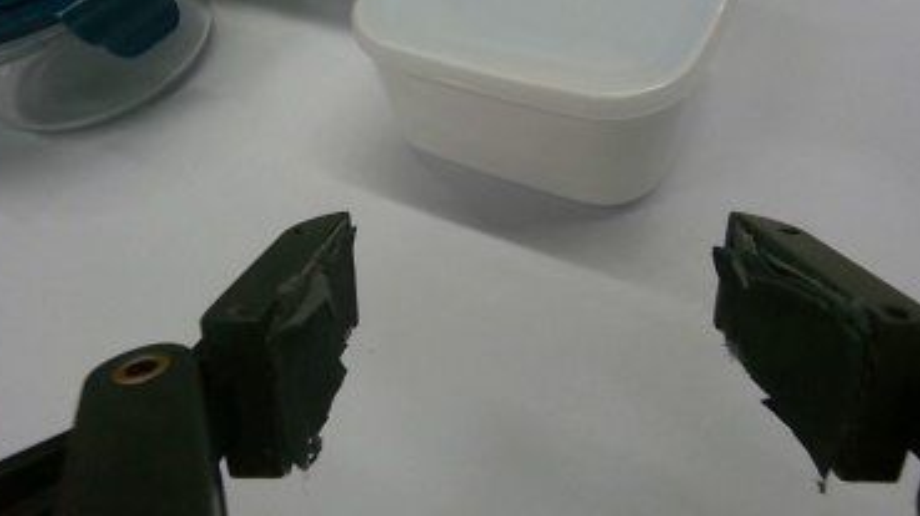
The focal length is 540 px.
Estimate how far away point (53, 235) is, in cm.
23.4
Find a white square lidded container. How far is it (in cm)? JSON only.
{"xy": [562, 43], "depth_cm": 17.0}
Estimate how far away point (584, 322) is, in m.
0.183
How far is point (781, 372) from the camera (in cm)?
8.1
